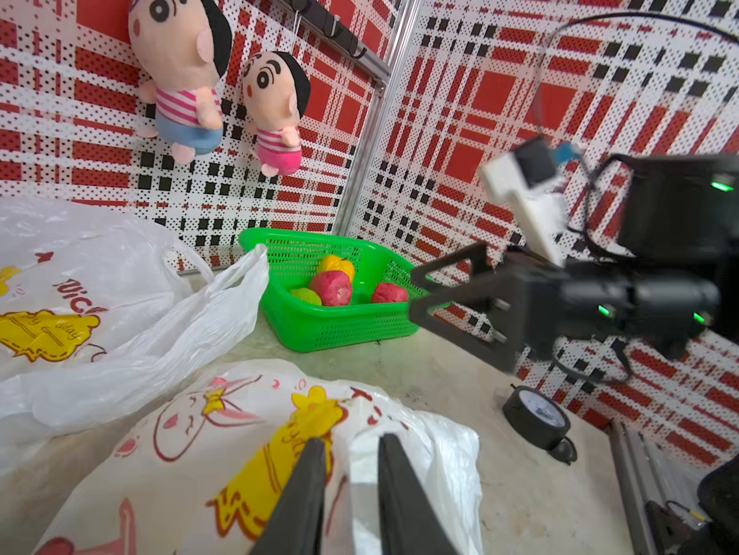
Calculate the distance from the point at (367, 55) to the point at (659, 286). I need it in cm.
~65.4 centimeters

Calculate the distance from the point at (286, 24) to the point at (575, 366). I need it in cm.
~82.6 centimeters

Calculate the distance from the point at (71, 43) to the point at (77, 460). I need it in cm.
~41.3 centimeters

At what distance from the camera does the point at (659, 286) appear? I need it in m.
~0.231 meters

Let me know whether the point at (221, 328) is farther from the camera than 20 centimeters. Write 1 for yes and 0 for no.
1

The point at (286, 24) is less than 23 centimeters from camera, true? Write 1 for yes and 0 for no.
0

